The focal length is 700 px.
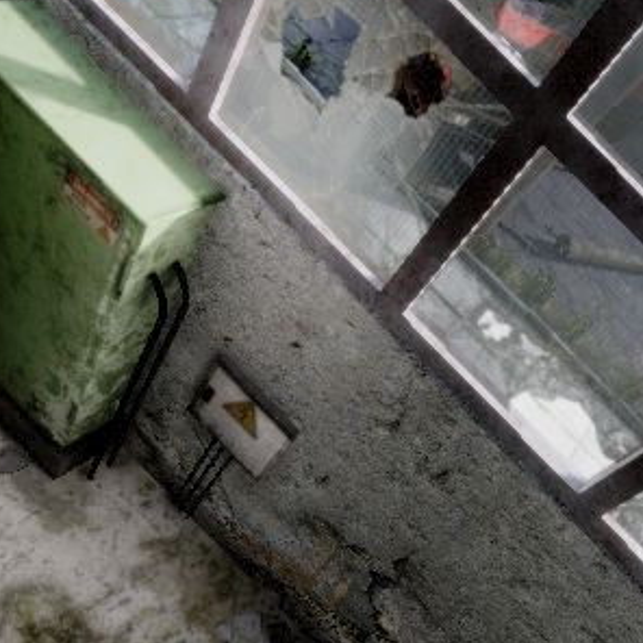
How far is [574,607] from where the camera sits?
3248mm

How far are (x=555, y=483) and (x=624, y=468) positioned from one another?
0.37 metres

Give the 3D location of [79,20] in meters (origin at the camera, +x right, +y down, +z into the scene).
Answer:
(-1.10, -1.42, 3.71)

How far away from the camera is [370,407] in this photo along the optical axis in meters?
3.57

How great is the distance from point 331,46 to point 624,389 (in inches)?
251

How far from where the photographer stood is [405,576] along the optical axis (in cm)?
397

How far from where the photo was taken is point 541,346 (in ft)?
27.4

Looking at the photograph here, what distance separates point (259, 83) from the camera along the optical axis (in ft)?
29.6

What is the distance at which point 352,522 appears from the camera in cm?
405

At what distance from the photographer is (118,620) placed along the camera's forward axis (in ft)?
15.0

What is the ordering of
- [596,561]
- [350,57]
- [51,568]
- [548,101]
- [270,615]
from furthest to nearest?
[350,57] > [270,615] > [51,568] > [596,561] > [548,101]

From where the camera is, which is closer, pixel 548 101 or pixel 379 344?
pixel 548 101

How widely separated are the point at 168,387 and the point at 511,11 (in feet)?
17.9

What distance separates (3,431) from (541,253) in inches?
279

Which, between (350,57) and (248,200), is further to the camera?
(350,57)

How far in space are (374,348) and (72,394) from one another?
195cm

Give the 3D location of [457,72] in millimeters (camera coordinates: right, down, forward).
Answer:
(1580, -2779, 7854)

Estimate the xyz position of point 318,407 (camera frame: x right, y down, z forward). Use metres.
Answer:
(0.01, 0.47, 3.82)

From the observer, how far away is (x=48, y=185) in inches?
142

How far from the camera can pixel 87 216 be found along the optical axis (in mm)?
3513

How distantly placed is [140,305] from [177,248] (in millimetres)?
416

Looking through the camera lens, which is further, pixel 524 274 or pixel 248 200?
pixel 524 274

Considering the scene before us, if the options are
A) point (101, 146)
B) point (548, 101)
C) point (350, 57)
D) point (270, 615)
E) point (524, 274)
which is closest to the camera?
point (548, 101)
